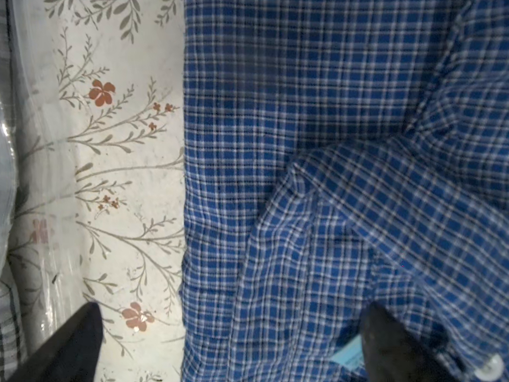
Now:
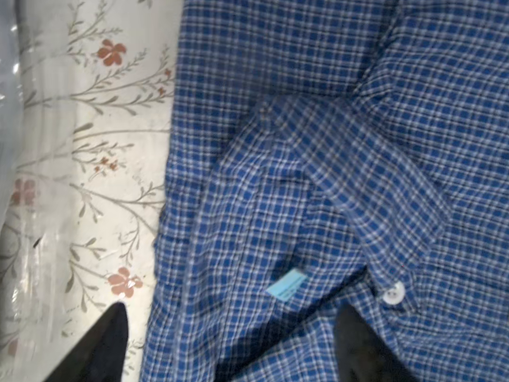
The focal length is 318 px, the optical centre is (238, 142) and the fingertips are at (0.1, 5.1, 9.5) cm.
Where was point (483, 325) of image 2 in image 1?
out of view
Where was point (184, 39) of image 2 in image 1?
[188, 78]
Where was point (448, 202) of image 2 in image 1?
out of view
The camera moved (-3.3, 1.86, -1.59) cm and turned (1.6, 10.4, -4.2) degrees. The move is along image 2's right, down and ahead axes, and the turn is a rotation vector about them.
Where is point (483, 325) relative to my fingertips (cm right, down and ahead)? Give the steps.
In image 1: out of view, so can't triangulate
Estimated depth ≈ 16.9 cm
Right of the camera ≈ 13.1 cm
Down from the camera ≈ 9.1 cm
From the fingertips = (right, down, depth) − fingertips = (13.1, 9.1, 16.9) − (0.1, 5.1, 9.5) = (13.0, 4.0, 7.4) cm
Is that point where the fingertips would close? no
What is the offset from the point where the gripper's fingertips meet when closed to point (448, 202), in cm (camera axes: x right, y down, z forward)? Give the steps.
In image 1: out of view, so can't triangulate
Estimated depth ≈ 15.9 cm
Right of the camera ≈ 10.5 cm
Down from the camera ≈ 2.8 cm
From the fingertips = (right, down, depth) − fingertips = (10.5, 2.8, 15.9) − (0.1, 5.1, 9.5) = (10.4, -2.3, 6.4) cm
Is that point where the fingertips would close? no
